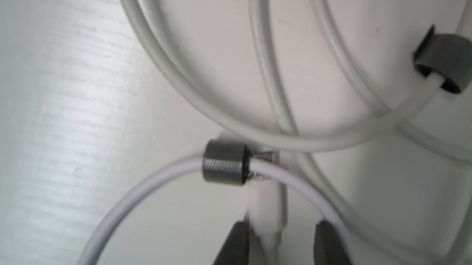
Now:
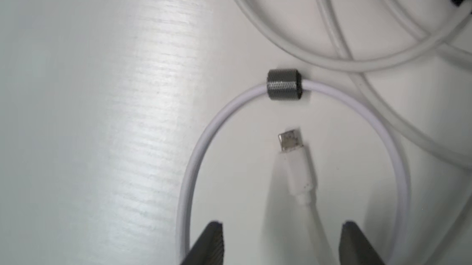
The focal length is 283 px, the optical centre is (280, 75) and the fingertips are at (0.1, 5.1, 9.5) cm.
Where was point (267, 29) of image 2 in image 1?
[189, 91]
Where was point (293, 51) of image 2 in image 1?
[222, 120]
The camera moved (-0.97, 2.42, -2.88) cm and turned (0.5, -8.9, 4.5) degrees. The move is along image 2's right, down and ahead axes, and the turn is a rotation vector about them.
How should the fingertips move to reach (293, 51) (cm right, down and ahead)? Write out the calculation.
Match in image 1: (222, 120)
Lens distortion: small
Corrected for the turn = (222, 120) rotated by (-0.5, 8.9, -4.5) degrees = (270, 124)
Disparity in y = 124 − 51 = 73 px
Pixels from centre = 124 − 75 = 49 px
Depth = (focal length × move down − pixels from centre × move ahead) ÷ disparity = (283 × 2.42 − 49 × (-2.88)) ÷ 73 = (684.86 − (-141.12)) ÷ 73 = 825.98 ÷ 73 = 11.3 cm
Right of the camera = (x − centre x) × depth ÷ focal length = (293 − 280) × 11.3 ÷ 283 = 0.5 cm
Down from the camera = (y − centre y) × depth ÷ focal length = (51 − 75) × 11.3 ÷ 283 = -1.0 cm
From the fingertips = (right, down, depth) − fingertips = (0.5, -1.0, 11.3) − (0.1, 5.1, 9.5) = (0.4, -6.1, 1.8) cm
Between the fingers? no
